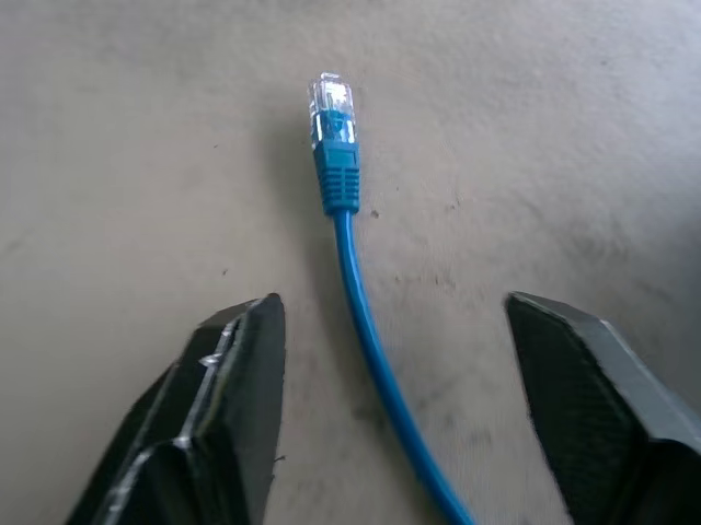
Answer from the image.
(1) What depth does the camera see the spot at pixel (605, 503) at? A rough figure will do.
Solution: 65 mm.
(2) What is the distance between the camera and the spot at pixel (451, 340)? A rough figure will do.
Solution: 110 mm.
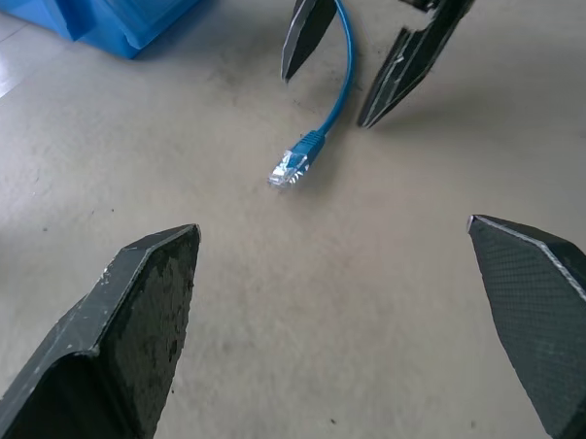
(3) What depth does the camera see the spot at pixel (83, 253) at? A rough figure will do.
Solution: 160 mm.
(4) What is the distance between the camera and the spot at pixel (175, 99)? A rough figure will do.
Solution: 209 mm.
